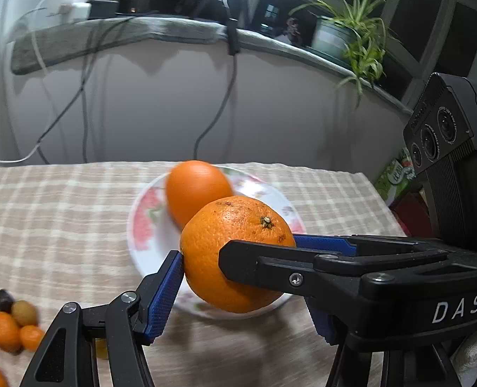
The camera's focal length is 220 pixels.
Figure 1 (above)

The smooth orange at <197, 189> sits 7 in from the camera.
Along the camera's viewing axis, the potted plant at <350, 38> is 15 in out.
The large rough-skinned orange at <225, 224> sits 4 in from the camera.
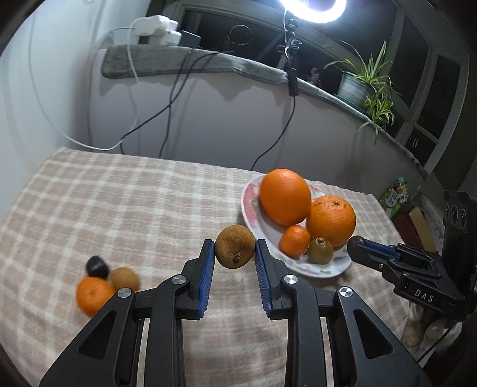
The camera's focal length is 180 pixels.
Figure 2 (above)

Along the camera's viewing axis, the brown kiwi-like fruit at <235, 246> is 4 in out.
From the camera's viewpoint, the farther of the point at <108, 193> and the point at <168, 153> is the point at <168, 153>.
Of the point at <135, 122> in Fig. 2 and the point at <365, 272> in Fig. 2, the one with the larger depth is the point at <135, 122> in Fig. 2.
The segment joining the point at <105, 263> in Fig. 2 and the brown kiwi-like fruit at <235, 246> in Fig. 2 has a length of 5 in.
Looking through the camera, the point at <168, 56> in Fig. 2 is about 11 in away.
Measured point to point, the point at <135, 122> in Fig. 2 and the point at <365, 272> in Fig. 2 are 23 in apart.
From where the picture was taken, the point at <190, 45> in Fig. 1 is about 12 in away.
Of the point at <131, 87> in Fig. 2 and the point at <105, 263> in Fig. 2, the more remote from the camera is the point at <131, 87> in Fig. 2.
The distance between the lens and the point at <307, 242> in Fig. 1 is 6 in.
